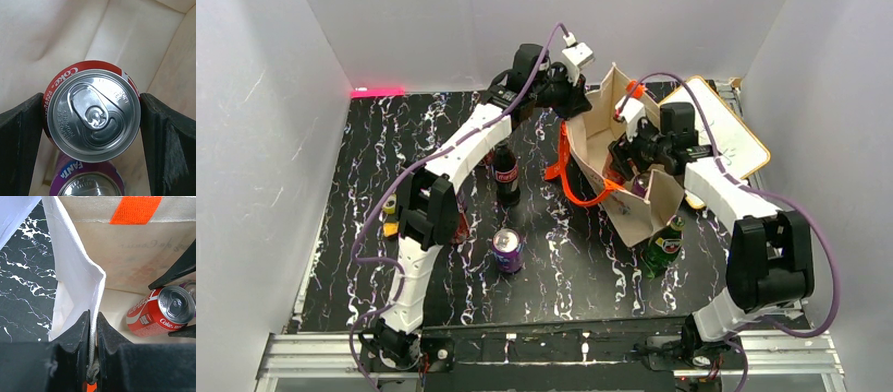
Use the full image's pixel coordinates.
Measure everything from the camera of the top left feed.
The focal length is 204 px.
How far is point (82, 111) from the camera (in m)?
0.117
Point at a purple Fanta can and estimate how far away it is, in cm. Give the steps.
Position in the image: (89, 183)
Endpoints: (55, 174), (118, 174)
Span in the image = 118 − 55 = 63 px
True span ≈ 5.3 cm
Depth = focal length × true span / span in the image = 204 × 5.3 / 63 = 17.2 cm
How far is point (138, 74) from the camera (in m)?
0.286
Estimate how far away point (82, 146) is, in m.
0.117
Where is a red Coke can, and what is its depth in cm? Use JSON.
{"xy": [94, 113], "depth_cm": 11.7}
